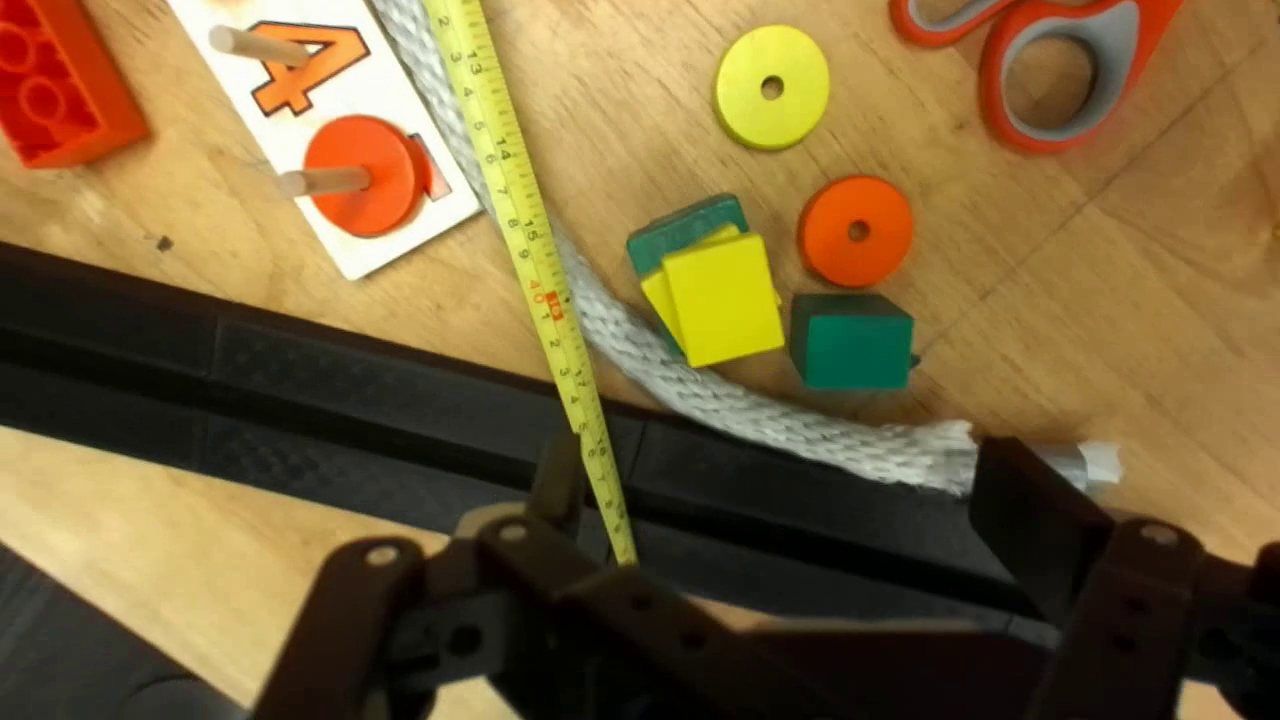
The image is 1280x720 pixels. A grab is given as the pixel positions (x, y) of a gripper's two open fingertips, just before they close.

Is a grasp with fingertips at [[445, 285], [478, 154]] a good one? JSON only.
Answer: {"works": false, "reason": "misses"}

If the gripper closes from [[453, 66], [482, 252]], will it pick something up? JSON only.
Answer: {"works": false, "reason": "misses"}

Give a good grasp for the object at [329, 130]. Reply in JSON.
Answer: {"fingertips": [[325, 242], [356, 109]]}

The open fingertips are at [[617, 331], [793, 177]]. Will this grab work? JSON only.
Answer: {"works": true}

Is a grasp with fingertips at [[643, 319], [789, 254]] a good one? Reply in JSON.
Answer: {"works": true}

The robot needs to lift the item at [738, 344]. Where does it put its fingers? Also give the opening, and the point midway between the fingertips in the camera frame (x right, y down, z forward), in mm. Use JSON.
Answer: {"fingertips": [[618, 302], [793, 251]], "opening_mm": 60, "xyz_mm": [20, -28, 242]}

